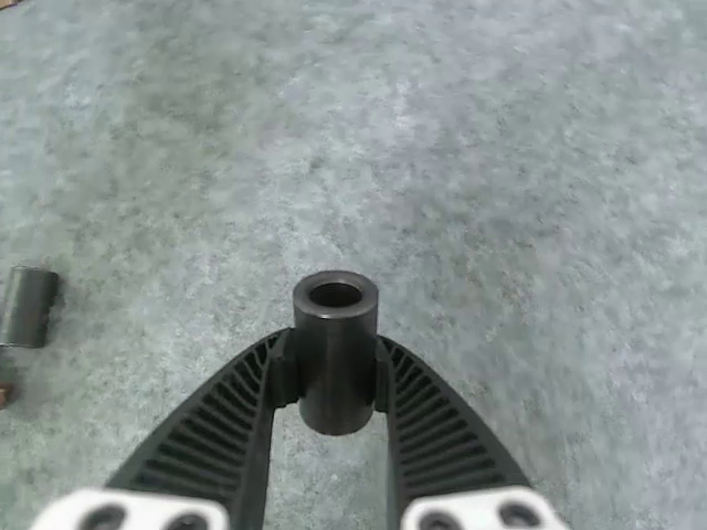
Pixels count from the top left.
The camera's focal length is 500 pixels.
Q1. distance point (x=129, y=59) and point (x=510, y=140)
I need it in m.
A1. 0.194 metres.

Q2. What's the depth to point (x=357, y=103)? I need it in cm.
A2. 24.4 centimetres.

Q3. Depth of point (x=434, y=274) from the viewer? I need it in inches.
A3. 8.9 inches.

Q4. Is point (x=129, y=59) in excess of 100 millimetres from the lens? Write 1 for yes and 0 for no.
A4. 1

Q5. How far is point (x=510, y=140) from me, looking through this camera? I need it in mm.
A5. 238 millimetres.

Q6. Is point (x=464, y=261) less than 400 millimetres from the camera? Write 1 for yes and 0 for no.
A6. 1

